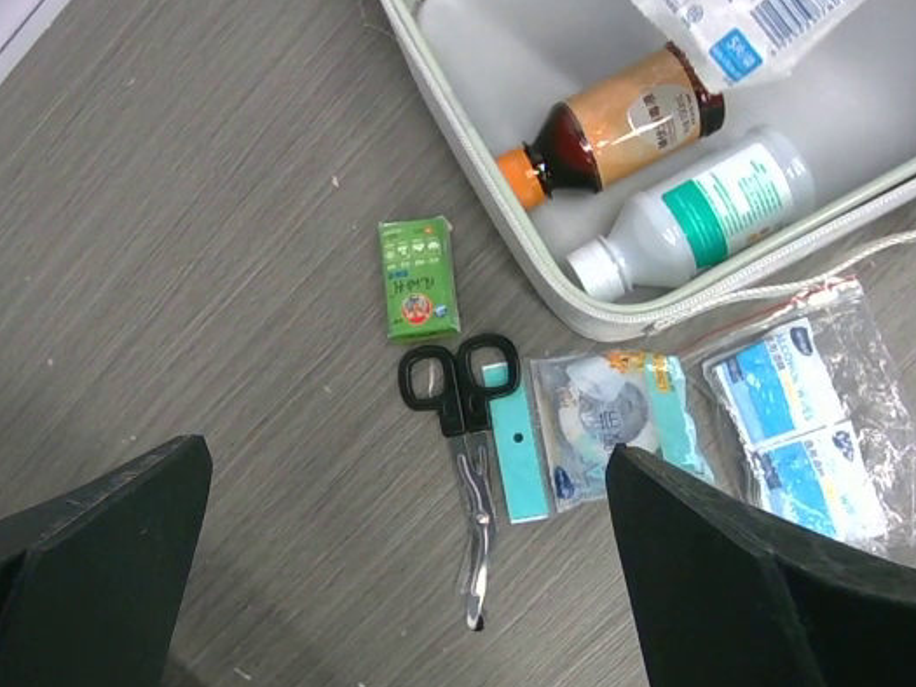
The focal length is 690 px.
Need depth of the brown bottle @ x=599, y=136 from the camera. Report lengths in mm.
About 291mm.

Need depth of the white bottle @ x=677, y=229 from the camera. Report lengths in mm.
About 282mm.

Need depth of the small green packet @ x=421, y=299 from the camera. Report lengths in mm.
About 337mm.

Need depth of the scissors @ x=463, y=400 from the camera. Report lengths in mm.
About 347mm.

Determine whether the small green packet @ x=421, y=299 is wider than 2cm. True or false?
True.

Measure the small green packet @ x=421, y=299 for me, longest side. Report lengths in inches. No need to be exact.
About 2in.

